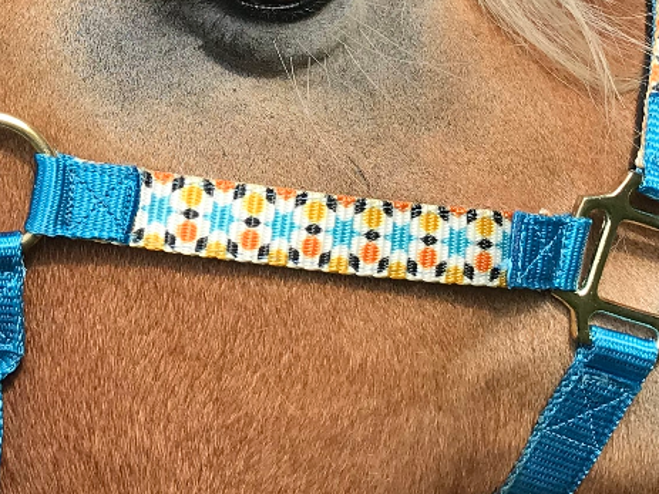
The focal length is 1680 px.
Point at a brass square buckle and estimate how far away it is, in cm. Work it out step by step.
Location: (602, 252)
Edge pixels: (628, 330), (641, 172)
Apparent size = sqrt((641 - 628)^2 + (330 - 172)^2) = 159 px
Physical size: about 5.1 cm
Distance = focal length * physical size / apparent size = 1680 * 5.1 / 159 = 53.9 cm
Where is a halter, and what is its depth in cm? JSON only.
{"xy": [182, 195], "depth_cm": 51.4}
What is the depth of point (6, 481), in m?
0.512
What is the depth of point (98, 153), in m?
0.512
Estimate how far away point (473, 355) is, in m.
0.544
